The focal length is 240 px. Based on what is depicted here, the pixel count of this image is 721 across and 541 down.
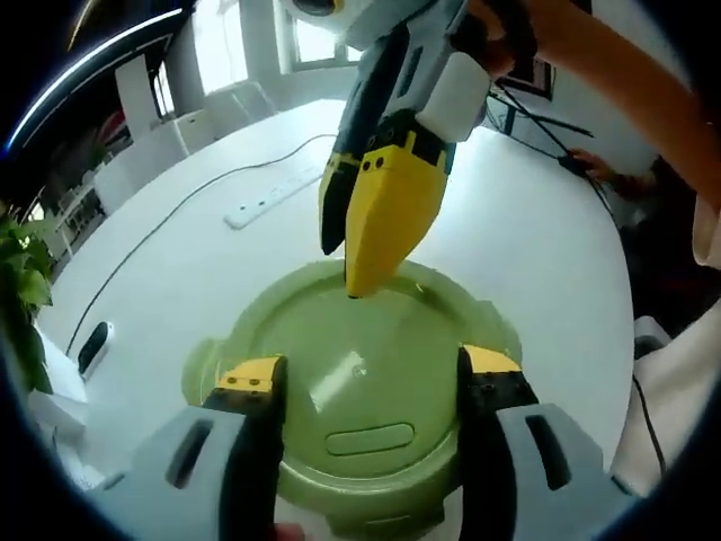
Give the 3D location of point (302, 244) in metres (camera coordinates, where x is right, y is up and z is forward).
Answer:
(-0.079, 0.017, 0.283)

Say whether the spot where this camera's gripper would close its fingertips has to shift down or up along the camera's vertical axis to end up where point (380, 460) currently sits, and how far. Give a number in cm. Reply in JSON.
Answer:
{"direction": "down", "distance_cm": 4.7}

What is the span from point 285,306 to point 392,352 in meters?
0.071

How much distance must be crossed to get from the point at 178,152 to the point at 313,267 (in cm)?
98.1

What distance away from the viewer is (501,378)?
74mm

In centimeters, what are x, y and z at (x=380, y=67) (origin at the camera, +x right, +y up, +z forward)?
(0.7, 10.2, 9.8)

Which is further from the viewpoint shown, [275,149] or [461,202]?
[275,149]

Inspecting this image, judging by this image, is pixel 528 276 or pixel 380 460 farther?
pixel 528 276

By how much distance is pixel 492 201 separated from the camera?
1.098 feet

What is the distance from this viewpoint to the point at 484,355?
9.3 cm

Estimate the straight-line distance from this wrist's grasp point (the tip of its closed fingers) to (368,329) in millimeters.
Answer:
15

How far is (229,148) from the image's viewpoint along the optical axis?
0.588 metres

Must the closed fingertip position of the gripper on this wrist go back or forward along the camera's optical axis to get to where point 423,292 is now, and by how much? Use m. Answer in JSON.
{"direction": "forward", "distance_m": 0.023}

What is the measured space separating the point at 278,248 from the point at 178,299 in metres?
0.154

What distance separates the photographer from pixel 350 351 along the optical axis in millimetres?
127

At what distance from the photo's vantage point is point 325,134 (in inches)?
21.65

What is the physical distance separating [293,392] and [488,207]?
342 millimetres

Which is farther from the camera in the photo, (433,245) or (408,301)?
(433,245)

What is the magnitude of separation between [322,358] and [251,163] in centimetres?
49.7

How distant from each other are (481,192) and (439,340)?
1.023 feet

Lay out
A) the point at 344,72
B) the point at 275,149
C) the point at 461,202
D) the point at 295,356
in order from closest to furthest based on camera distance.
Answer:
the point at 295,356
the point at 461,202
the point at 275,149
the point at 344,72

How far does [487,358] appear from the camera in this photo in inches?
3.55

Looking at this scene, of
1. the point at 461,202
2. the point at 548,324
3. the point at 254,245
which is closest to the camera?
the point at 548,324

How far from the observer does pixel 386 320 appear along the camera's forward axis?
13.9 cm

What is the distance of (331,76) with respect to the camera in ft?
4.256

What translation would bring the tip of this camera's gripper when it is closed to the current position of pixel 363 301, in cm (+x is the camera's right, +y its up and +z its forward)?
(0.0, 2.3, 2.4)

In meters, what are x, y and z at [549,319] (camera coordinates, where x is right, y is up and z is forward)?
(0.195, -0.066, 0.195)
